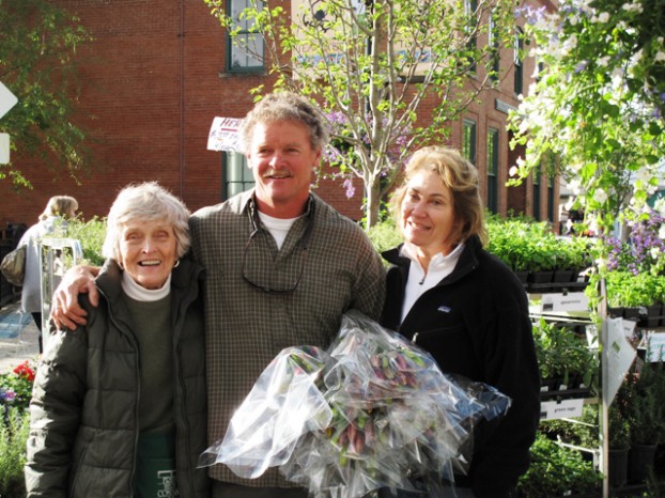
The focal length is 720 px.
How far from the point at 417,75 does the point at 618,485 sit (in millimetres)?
9443

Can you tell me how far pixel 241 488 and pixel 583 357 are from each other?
3.17 meters

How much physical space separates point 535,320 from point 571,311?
1.98ft

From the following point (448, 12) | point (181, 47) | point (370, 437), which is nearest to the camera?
point (370, 437)

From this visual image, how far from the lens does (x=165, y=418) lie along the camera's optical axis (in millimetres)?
2650

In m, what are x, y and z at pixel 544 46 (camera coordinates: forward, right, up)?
(3.43, 1.01, 0.96)

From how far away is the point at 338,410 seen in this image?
2.29 meters

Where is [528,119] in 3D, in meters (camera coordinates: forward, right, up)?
(3.69, 1.00, 0.66)

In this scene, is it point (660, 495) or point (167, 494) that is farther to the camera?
point (660, 495)

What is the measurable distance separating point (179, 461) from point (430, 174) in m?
1.42

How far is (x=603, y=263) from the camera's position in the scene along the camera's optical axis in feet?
13.3

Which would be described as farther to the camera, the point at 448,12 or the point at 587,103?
the point at 448,12

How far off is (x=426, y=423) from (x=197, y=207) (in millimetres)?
15762

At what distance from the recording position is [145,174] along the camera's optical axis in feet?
58.0

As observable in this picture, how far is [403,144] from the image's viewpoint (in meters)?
9.97

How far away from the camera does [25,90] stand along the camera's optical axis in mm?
16375

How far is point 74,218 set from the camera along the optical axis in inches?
350

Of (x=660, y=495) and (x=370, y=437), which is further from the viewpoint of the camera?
(x=660, y=495)

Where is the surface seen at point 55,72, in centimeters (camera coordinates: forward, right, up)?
(1775, -683, 436)

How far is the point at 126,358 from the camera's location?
2561mm

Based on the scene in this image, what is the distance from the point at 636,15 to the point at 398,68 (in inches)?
174

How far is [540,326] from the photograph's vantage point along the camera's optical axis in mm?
5211

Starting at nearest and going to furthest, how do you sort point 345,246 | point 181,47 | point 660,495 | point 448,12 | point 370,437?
point 370,437 → point 345,246 → point 660,495 → point 448,12 → point 181,47
